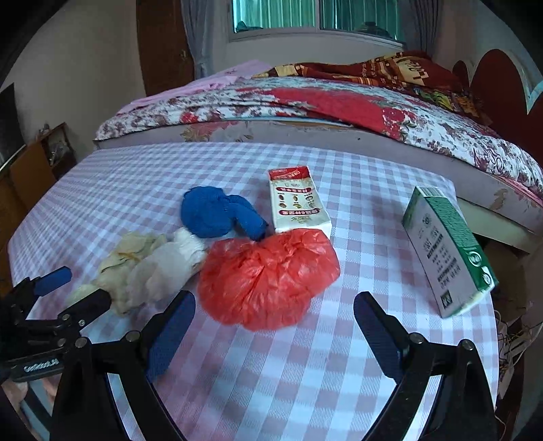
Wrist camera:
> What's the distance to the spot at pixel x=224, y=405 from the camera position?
I'd say 10.5 centimeters.
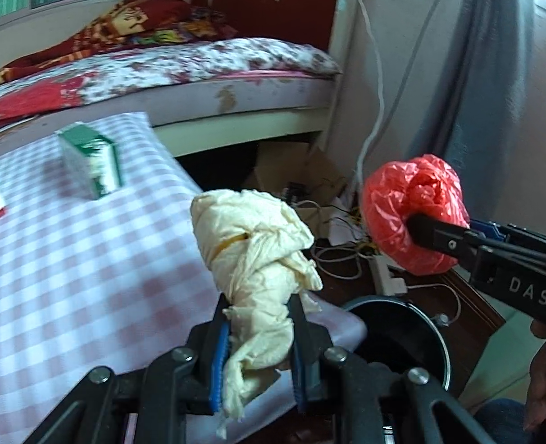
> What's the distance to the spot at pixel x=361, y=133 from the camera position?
I'd say 91.8 centimeters.
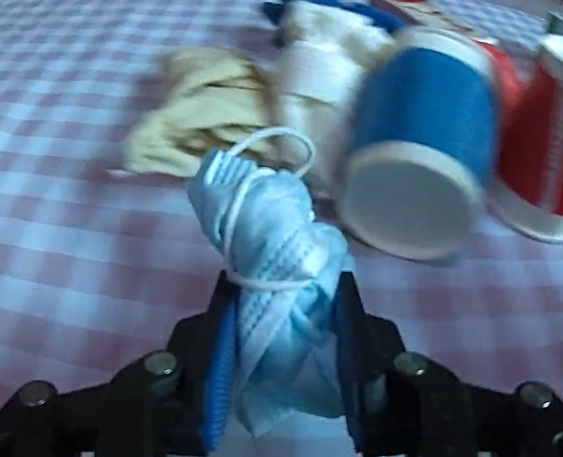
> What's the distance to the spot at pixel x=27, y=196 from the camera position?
I'd say 16.7 centimeters.
